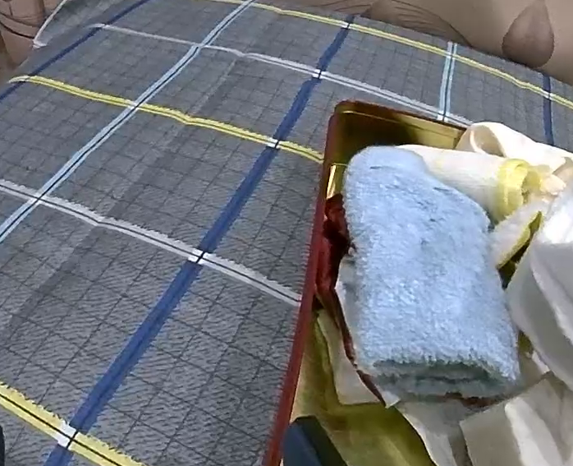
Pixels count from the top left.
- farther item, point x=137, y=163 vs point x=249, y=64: point x=249, y=64
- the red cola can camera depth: not in the image
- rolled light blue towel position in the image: x=421, y=277
